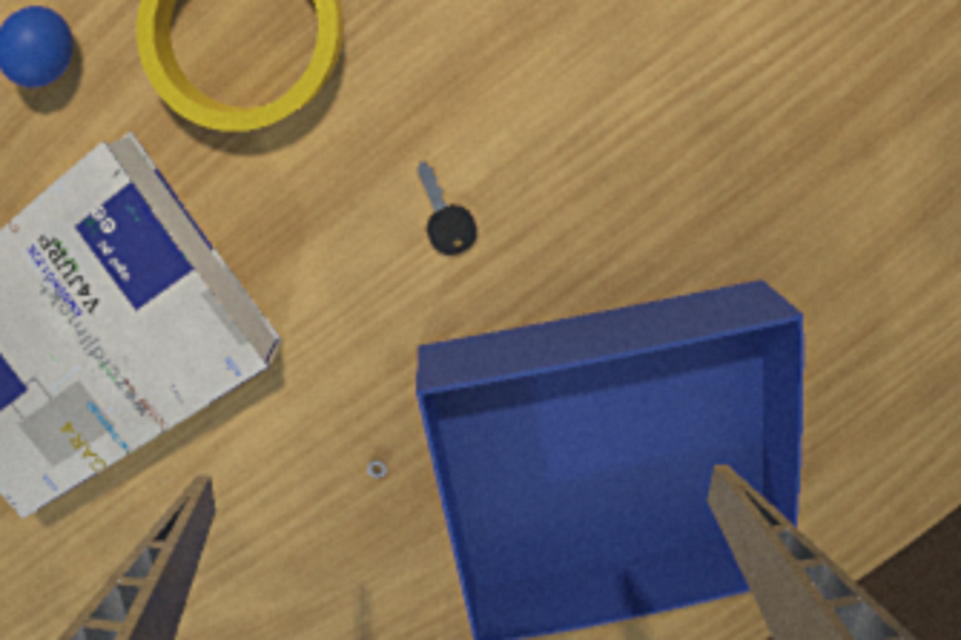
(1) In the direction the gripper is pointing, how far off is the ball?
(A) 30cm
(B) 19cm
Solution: B
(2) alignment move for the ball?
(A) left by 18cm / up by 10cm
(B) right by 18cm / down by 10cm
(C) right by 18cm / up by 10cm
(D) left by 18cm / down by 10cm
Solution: A
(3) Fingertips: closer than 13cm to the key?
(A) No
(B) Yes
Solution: A
